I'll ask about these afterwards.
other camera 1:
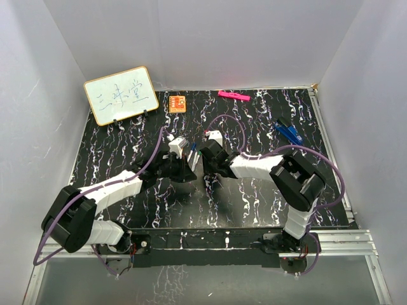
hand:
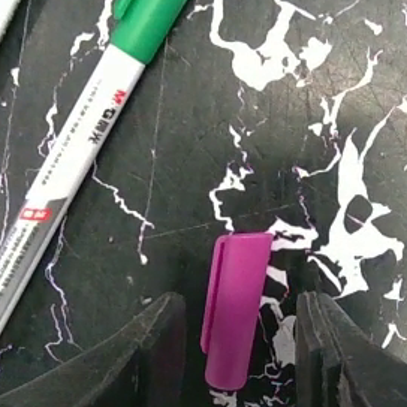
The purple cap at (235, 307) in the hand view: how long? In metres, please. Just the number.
0.042
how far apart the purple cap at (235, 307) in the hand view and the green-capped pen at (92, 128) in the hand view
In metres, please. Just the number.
0.057
